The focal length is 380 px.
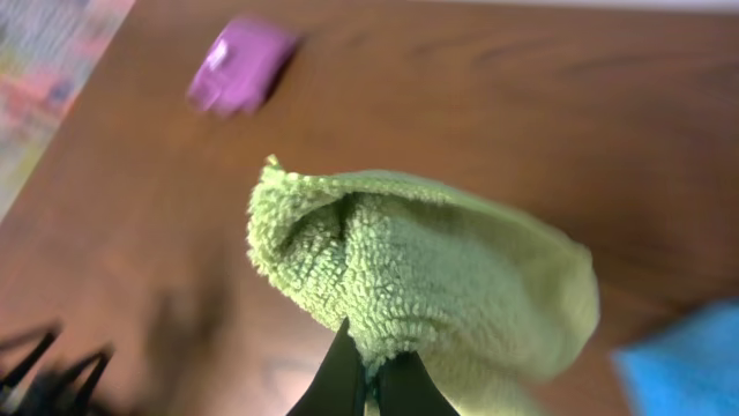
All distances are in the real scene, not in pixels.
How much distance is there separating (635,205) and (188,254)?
573 millimetres

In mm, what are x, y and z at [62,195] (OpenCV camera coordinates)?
(-582, -20, 712)

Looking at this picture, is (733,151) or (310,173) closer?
(733,151)

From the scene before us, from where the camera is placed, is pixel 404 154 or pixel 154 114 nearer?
pixel 404 154

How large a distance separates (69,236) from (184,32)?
0.44 meters

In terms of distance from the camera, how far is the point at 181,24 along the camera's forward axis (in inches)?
29.39

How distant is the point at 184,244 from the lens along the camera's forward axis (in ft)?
1.87

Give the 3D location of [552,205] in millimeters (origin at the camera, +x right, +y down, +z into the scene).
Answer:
(202, -1, 404)

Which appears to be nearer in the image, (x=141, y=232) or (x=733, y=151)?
(x=733, y=151)

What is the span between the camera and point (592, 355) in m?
0.35

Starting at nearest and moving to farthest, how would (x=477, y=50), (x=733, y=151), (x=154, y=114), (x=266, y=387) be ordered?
(x=733, y=151)
(x=266, y=387)
(x=477, y=50)
(x=154, y=114)

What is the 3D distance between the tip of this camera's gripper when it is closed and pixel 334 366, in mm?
30

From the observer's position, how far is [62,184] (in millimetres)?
723

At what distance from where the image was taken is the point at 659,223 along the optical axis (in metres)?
0.36

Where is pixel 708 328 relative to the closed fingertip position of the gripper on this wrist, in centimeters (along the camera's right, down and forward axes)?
(27.4, 6.3, 20.2)

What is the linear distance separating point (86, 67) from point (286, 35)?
71.0 centimetres

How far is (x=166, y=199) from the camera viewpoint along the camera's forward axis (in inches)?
24.05

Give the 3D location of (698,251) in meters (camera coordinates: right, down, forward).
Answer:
(0.311, 0.042, 0.347)

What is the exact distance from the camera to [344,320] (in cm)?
8.4

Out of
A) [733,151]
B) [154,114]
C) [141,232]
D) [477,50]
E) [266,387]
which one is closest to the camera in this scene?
[733,151]

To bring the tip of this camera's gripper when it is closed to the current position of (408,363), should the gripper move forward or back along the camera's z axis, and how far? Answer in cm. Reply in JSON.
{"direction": "back", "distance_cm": 2.7}

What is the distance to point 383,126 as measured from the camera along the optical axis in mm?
508

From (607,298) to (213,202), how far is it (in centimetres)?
52.4

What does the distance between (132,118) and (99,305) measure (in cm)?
34.7

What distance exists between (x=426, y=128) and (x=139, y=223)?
49.0 centimetres

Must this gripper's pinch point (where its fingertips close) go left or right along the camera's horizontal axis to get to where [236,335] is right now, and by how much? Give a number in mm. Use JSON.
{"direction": "left", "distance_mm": 170}

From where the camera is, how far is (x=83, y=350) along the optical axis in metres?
0.58
